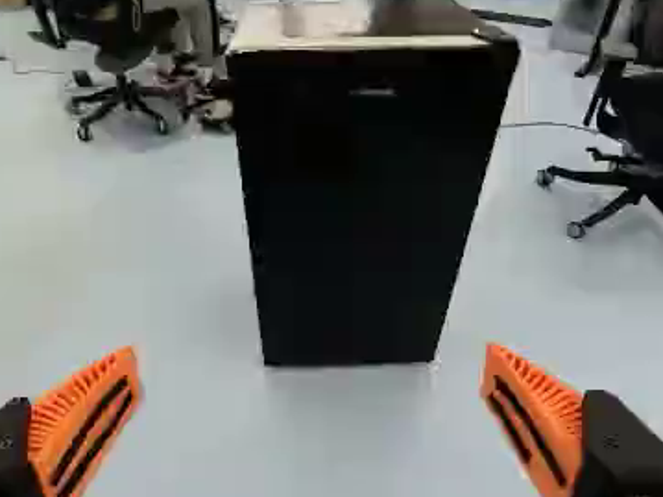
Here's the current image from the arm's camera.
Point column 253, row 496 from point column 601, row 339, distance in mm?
Estimated: 1042 millimeters.

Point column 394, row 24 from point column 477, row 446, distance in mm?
Estimated: 917 millimeters.

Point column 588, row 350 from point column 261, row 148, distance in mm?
Estimated: 1068 millimeters.

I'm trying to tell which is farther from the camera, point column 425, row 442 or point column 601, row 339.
Point column 601, row 339 is further.

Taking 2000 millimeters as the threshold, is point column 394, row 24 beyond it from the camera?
No

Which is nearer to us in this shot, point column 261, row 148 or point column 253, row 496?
Point column 261, row 148 sits closer.

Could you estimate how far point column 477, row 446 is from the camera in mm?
Maybe 1023 millimeters.

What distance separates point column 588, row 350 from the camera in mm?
Somewhere near 1255 millimeters.

